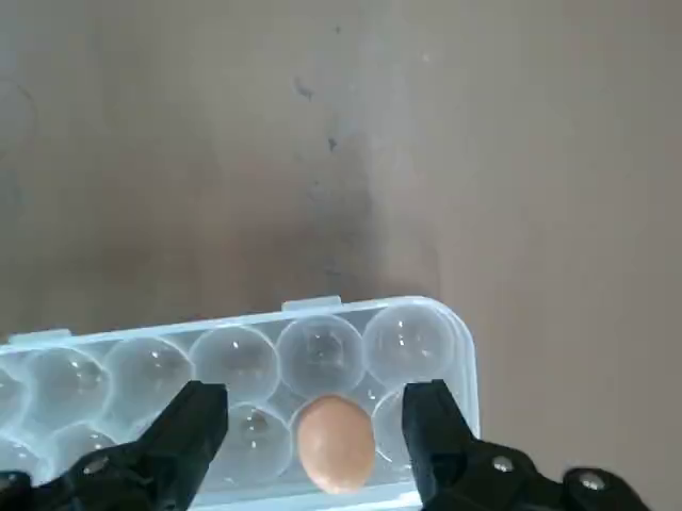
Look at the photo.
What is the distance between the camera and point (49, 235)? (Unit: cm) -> 23.9 cm.
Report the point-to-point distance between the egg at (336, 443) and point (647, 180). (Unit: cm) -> 23.0 cm.
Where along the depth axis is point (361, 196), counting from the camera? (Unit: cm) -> 23.7 cm.
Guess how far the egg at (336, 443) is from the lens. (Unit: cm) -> 21.3 cm.
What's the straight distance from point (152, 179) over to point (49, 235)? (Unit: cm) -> 7.1 cm.
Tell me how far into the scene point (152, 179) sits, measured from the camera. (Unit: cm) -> 23.5 cm.
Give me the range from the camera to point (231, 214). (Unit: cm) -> 23.8 cm.
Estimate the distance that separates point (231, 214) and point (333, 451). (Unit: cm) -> 14.1 cm.
